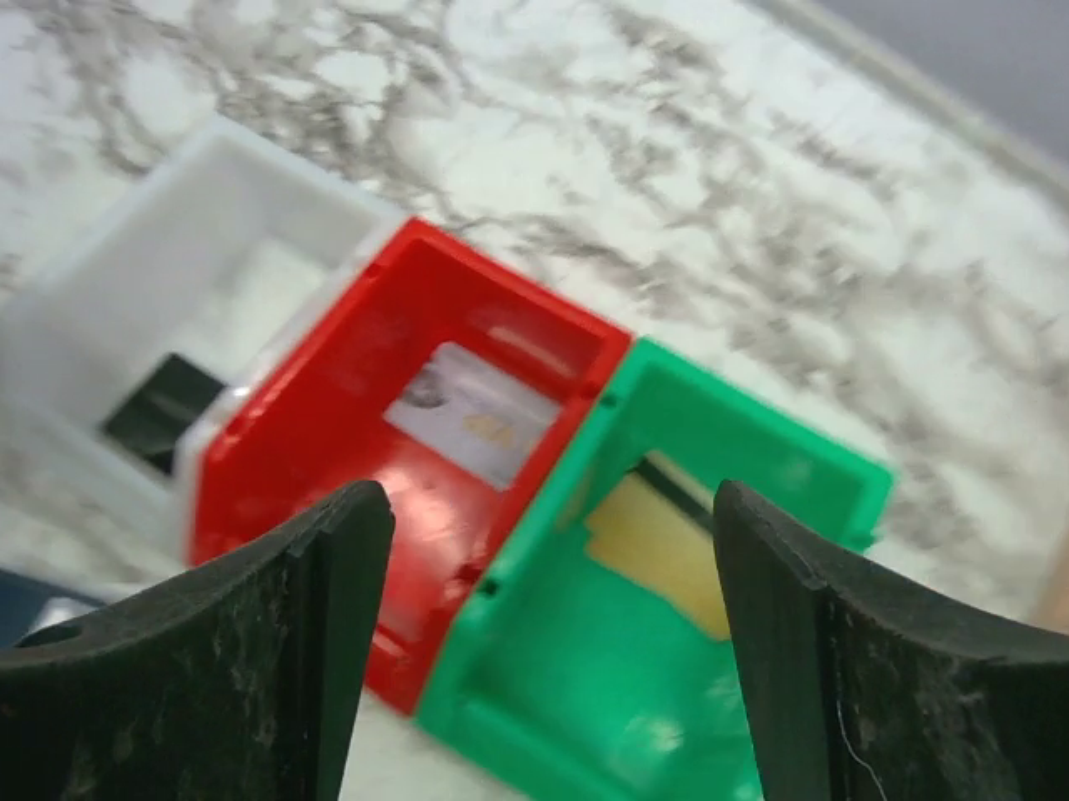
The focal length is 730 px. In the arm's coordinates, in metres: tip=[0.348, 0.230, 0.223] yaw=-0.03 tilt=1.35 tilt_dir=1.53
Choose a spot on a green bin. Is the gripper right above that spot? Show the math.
Green bin: at (582, 696)
Where the gripper would land: (528, 648)
Offset right in the picture ≈ 0.024 m
Offset up in the picture ≈ -0.020 m
Picture right, in the arm's axes = (cos(yaw), sin(yaw)) = (cos(-0.03), sin(-0.03)) = (1.000, -0.030)
Picture up, in the arm's axes = (-sin(yaw), cos(yaw)) = (0.030, 1.000)
Move = offset right × picture right + offset up × picture up = 0.024 × (1.000, -0.030) + (-0.020) × (0.030, 1.000) = (0.023, -0.021) m
Goal = tip + move = (0.348, 0.230) + (0.023, -0.021) = (0.371, 0.209) m
Distance to move = √(0.023² + (-0.021)²) = 0.031 m
Lined up (within 0.02 m)? 0.031 ≥ 0.02, so no
